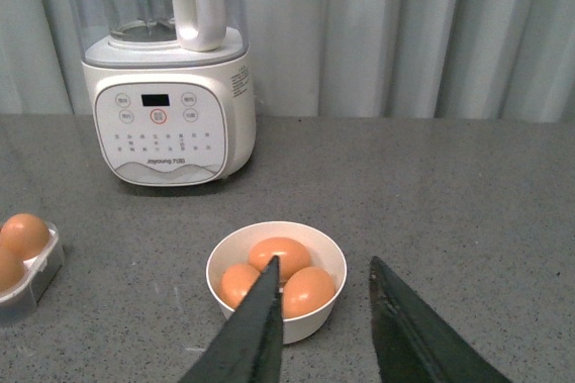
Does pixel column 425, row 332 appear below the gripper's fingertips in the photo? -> Yes.
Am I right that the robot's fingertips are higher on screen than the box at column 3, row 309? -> Yes.
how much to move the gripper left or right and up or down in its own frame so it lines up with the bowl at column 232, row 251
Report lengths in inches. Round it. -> Left: 2 inches, down: 7 inches.
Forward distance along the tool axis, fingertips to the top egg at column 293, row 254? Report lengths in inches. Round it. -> About 8 inches.
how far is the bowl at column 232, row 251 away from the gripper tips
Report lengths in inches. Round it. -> About 11 inches.
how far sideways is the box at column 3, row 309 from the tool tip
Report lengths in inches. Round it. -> Left: 10 inches.
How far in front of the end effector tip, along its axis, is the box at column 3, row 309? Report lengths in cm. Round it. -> About 16 centimetres.
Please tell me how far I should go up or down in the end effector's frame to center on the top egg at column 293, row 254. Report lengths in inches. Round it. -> Down: 7 inches.
